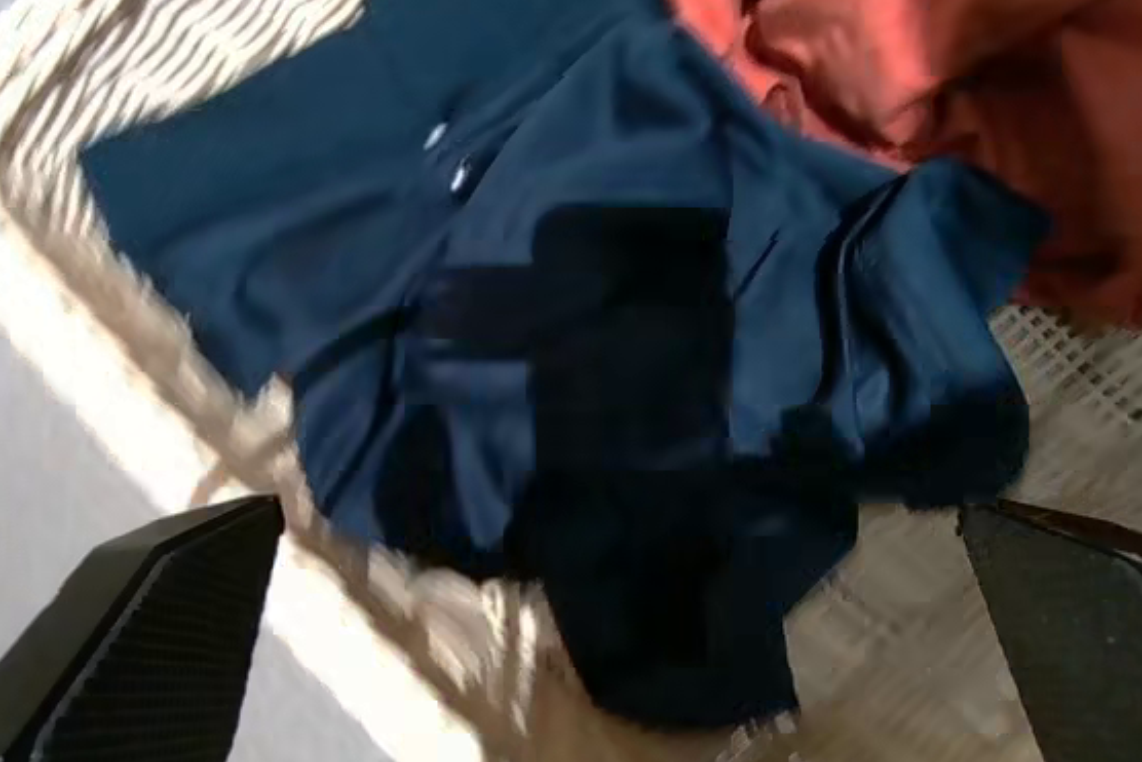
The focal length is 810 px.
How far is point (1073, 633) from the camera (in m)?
0.086
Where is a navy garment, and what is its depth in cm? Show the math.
Pixel: (557, 333)
Edges: (391, 547), (718, 64)
Span in pixels = √((718 - 391)² + (547 - 64)²) = 583 px
Real span ≈ 17.6 cm
Distance = focal length × real span / span in pixels = 810 × 17.6 / 583 = 24.5 cm
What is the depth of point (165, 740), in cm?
7.8
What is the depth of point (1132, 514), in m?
0.250
